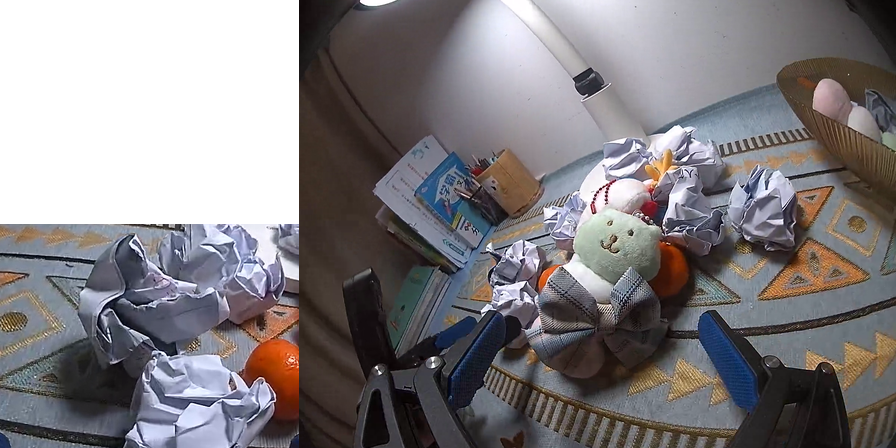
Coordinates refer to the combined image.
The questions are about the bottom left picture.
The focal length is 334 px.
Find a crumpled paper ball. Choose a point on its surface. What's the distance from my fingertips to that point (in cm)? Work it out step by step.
Where the fingertips would meet: at (147, 423), depth ≈ 13.1 cm
Crumpled paper ball: at (195, 436), depth ≈ 9.9 cm
Forward = object depth − fingertip depth = 9.9 − 13.1 = -3.2 cm
Right of the fingertips ≈ 1.5 cm
Down from the fingertips ≈ -0.4 cm
Distance = √(forward² + right² + down²) = √((-3.2)² + 1.5² + (-0.4)²) = 3.6 cm
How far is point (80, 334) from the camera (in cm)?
18.4
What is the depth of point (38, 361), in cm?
16.9
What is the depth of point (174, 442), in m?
0.098
